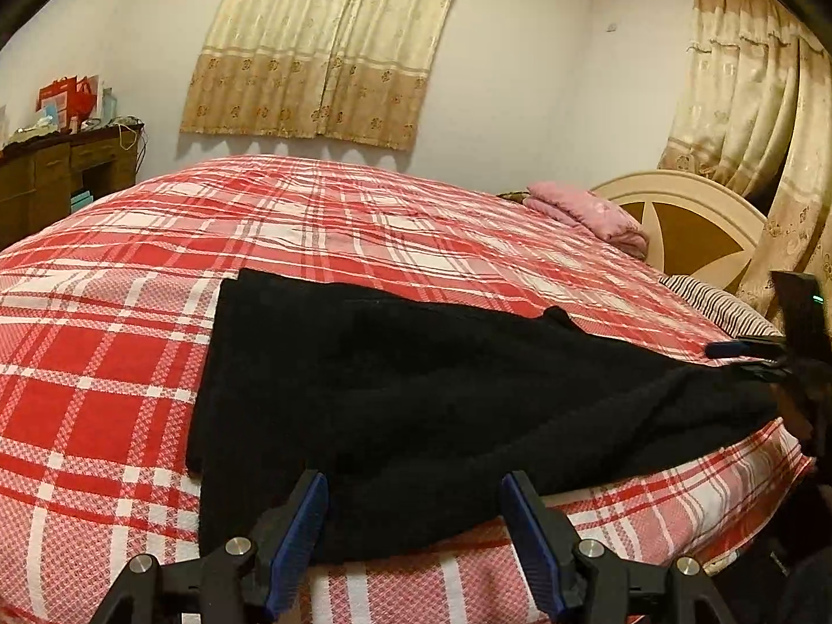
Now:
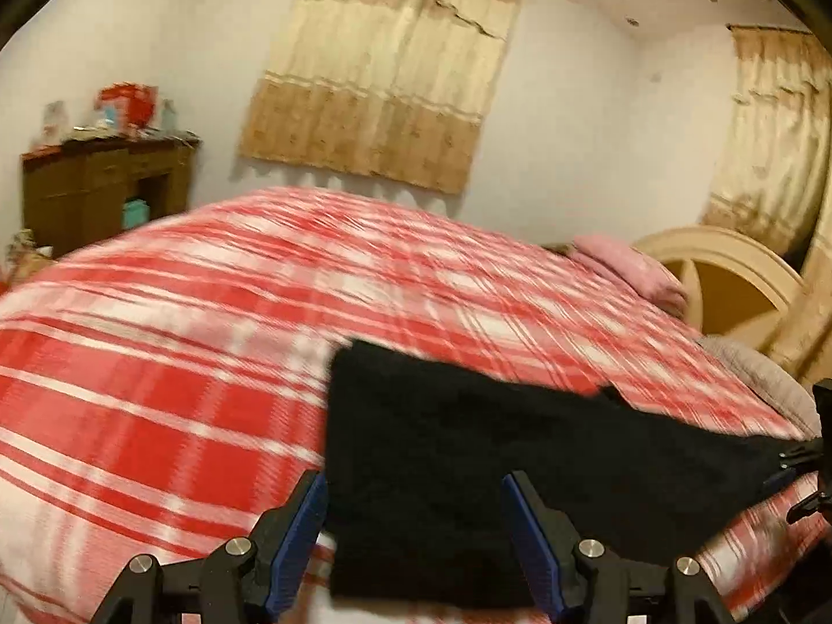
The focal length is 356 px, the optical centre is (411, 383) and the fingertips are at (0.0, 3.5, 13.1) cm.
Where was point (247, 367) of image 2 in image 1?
[139, 316]
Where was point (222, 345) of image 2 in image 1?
[118, 298]
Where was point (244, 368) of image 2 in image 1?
[135, 317]
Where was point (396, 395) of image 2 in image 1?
[290, 322]
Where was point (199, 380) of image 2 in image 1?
[91, 335]
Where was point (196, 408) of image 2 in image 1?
[84, 362]
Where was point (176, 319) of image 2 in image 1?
[79, 282]
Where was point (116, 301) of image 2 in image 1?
[33, 279]
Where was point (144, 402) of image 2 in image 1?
[37, 364]
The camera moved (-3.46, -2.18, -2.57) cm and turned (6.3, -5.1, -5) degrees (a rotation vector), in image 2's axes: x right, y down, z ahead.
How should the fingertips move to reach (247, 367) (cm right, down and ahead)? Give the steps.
Same point in image 1: (139, 316)
Lens distortion: too large to triangulate
Depth ≈ 18.8 cm
Right of the camera ≈ -9.4 cm
Down from the camera ≈ -0.9 cm
Offset = (right, down, depth) - fingertips = (-9.4, -0.9, 18.8) - (0.0, 3.5, 13.1) = (-9.4, -4.4, 5.7) cm
Would closing now pinch that exact spot? no
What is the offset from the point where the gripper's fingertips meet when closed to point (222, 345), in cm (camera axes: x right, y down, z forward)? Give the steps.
Same point in image 1: (118, 298)
Lens distortion: too large to triangulate
Depth ≈ 19.1 cm
Right of the camera ≈ -11.4 cm
Down from the camera ≈ -2.3 cm
Offset = (right, down, depth) - fingertips = (-11.4, -2.3, 19.1) - (0.0, 3.5, 13.1) = (-11.4, -5.8, 6.0) cm
Would closing now pinch that exact spot? no
